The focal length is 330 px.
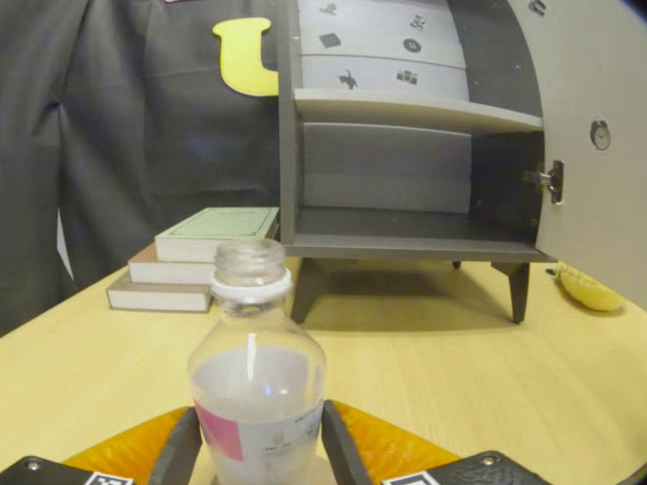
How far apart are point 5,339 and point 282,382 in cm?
49.6

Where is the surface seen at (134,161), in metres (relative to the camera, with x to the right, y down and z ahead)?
(-0.544, -0.280, 0.795)

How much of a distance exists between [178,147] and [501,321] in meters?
0.89

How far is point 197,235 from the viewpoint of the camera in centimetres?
48.5

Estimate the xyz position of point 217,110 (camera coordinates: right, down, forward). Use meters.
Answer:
(-0.272, -0.411, 0.770)

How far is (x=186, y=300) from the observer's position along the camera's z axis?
462mm

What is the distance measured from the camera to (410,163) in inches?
23.53

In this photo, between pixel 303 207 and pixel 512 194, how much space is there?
1.231 ft

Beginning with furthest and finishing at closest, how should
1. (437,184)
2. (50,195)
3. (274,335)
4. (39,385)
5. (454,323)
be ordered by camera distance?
(50,195) → (437,184) → (454,323) → (39,385) → (274,335)

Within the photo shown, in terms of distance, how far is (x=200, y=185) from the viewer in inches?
32.76

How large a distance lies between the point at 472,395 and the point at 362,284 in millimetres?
315

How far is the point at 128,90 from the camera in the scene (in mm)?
724

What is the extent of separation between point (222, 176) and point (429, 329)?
0.68 metres

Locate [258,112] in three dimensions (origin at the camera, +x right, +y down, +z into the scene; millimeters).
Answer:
(-158, -392, 775)

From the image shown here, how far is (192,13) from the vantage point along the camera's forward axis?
0.68 m

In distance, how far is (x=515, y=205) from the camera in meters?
0.44

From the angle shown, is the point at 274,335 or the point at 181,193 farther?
the point at 181,193

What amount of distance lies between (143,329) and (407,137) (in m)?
0.60

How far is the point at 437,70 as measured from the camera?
0.57 meters

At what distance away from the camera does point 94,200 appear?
80.9 cm

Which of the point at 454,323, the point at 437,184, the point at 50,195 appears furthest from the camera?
the point at 50,195

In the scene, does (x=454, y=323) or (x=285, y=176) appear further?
(x=454, y=323)

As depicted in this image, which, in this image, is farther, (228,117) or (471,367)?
(228,117)
